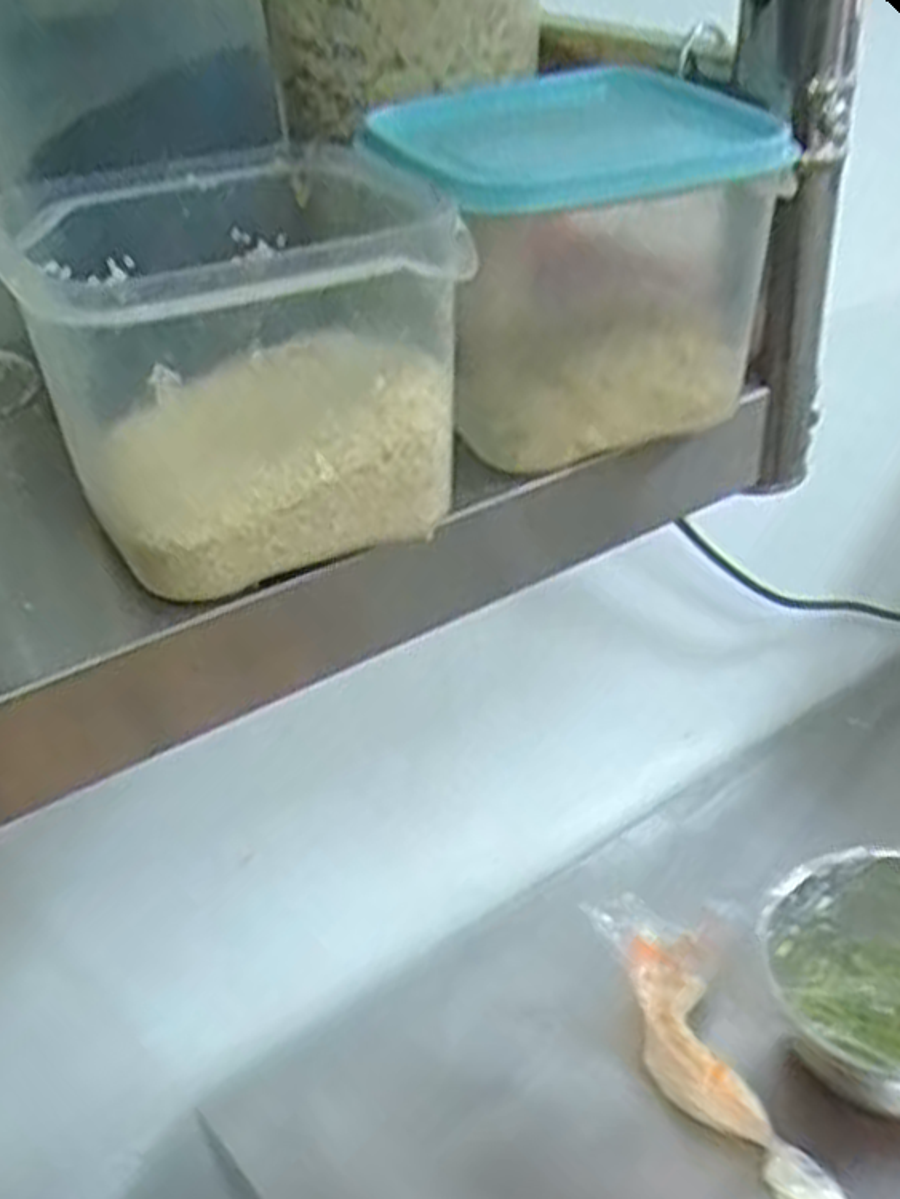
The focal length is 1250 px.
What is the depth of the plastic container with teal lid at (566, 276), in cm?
41.5
